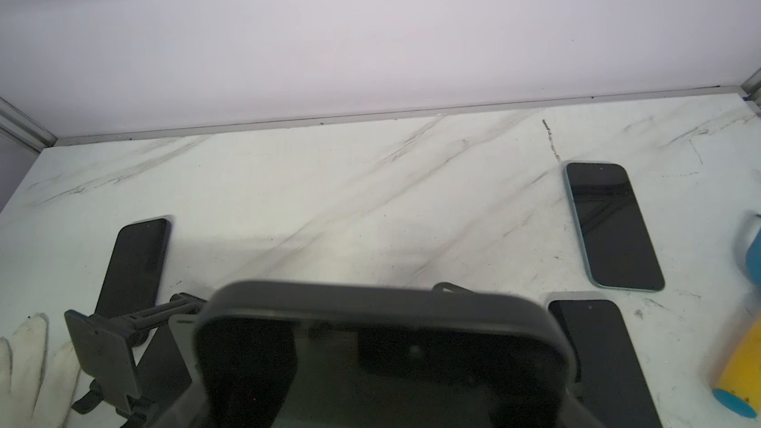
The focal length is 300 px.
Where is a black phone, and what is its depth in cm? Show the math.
Position in the image: (620, 256)
Edge pixels: (580, 238), (642, 217)
Span in the image = sqrt((642 - 580)^2 + (238 - 217)^2) = 65 px
True span: about 7.7 cm
Distance = focal length * true span / span in the image = 300 * 7.7 / 65 = 35.5 cm
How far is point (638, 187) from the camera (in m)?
0.38
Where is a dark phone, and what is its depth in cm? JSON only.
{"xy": [131, 283], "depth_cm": 37.9}
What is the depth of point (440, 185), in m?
0.41
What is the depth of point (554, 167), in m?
0.41
